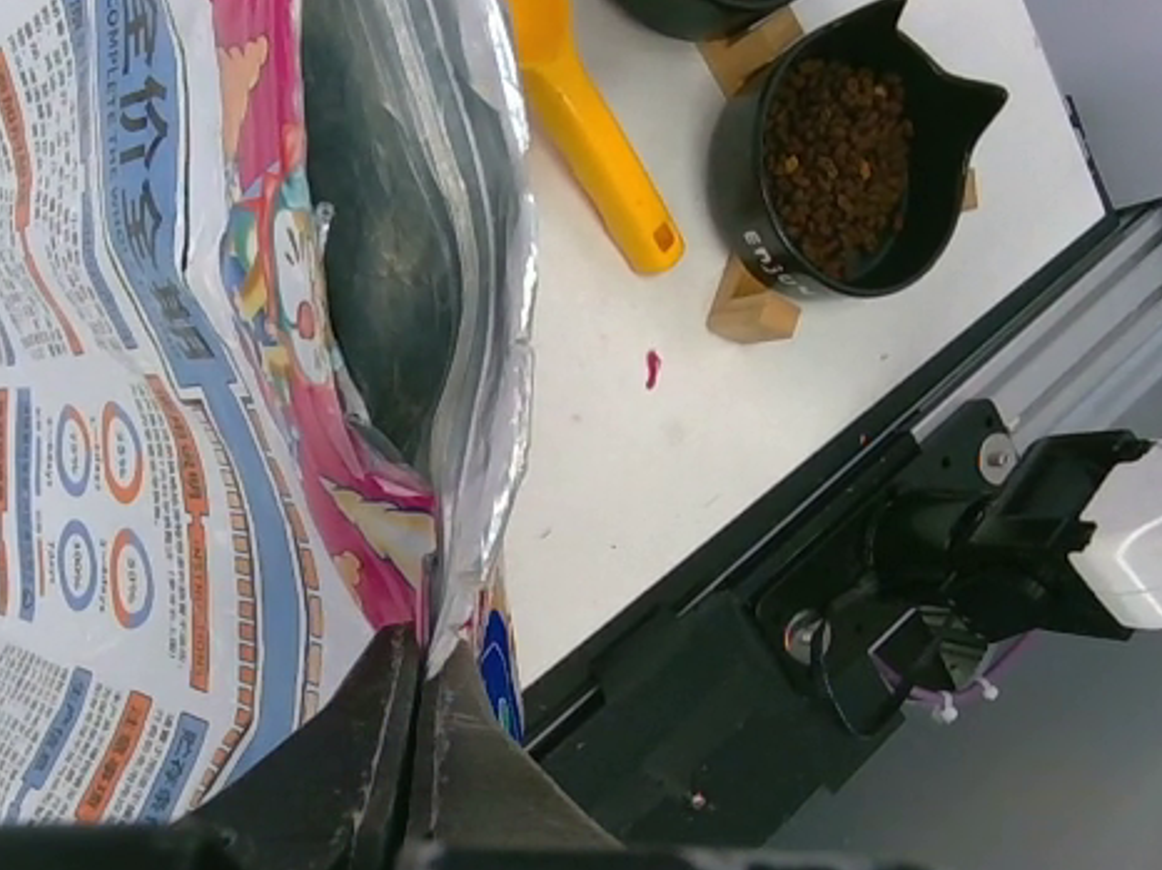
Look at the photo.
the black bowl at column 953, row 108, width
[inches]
5 in

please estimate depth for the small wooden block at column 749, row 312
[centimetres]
47 cm

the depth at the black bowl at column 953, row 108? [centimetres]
47 cm

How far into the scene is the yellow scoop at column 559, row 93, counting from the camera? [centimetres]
42 cm

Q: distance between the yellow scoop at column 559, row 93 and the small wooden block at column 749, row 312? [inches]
5 in

